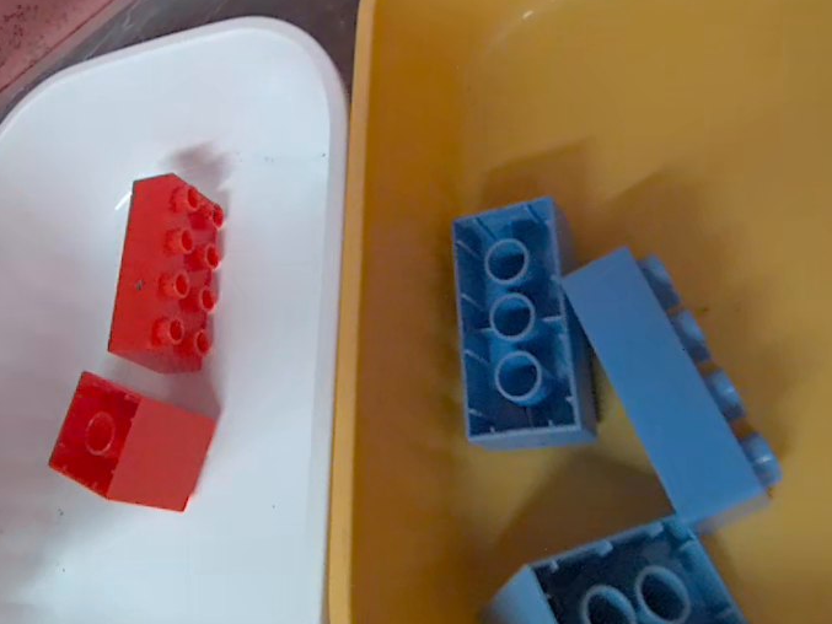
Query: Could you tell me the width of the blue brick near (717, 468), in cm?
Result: 2.2 centimeters.
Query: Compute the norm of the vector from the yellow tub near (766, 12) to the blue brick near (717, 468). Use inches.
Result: 5.3 inches.
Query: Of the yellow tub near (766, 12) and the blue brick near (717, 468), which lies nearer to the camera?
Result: The blue brick.
